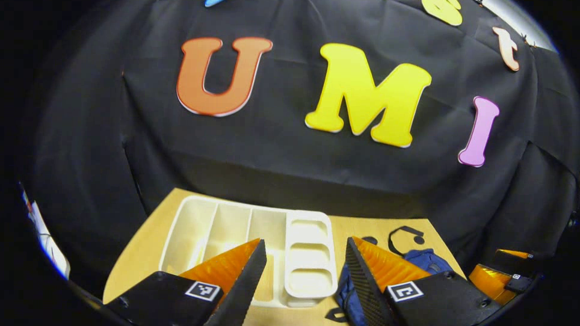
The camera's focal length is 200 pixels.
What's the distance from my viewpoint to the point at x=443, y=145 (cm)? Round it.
49 cm

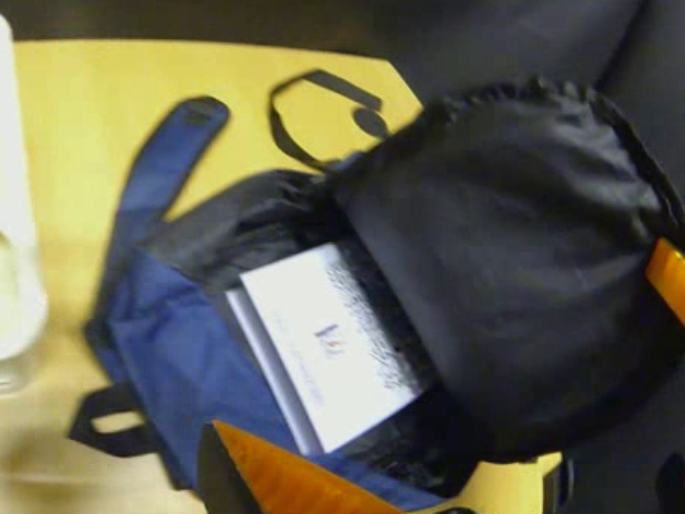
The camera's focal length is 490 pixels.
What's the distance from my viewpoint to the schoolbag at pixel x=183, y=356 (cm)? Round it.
33 cm

